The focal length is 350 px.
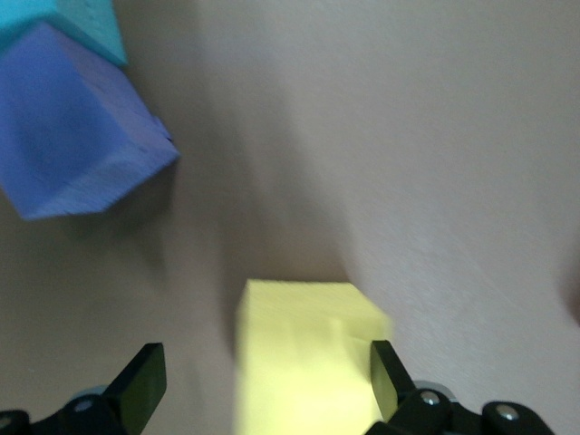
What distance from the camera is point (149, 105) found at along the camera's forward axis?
0.667ft

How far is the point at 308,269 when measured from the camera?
0.20m

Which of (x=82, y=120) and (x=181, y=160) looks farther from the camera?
(x=181, y=160)

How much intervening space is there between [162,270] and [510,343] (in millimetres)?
205

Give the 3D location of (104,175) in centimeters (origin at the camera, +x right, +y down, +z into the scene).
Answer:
(-8.6, -2.0, 16.0)

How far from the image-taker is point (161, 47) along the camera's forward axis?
0.20m

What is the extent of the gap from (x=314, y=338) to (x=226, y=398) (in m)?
0.10

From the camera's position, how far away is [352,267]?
7.89 inches

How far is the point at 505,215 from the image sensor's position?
194mm

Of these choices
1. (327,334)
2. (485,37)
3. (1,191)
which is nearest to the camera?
(327,334)

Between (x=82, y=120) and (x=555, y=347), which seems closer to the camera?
(x=82, y=120)

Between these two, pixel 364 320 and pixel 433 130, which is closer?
pixel 364 320

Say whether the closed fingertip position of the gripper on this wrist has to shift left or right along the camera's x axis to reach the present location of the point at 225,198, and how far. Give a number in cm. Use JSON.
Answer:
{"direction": "left", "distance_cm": 2.8}

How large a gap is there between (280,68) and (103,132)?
0.10 meters

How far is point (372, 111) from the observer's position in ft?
0.64

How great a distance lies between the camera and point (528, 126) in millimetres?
191

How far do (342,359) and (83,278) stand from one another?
0.16 m

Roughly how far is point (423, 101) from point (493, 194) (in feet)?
0.21

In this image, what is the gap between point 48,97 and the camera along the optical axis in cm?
14.5

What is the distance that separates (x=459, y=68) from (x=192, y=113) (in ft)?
0.50

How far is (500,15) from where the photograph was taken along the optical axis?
0.620ft

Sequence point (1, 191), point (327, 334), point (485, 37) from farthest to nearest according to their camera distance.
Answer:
point (1, 191) → point (485, 37) → point (327, 334)

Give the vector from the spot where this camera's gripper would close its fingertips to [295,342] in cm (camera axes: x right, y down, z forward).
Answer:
(1.2, -0.9, -2.0)

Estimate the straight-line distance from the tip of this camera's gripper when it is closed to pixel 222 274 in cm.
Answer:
5.8

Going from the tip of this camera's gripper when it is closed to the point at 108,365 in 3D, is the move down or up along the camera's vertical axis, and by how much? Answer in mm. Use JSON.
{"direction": "down", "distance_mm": 30}

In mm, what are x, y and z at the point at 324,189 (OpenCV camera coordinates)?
(19, -16, 199)

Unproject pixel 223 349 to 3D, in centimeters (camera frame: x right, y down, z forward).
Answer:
(-4.1, 7.7, 20.7)
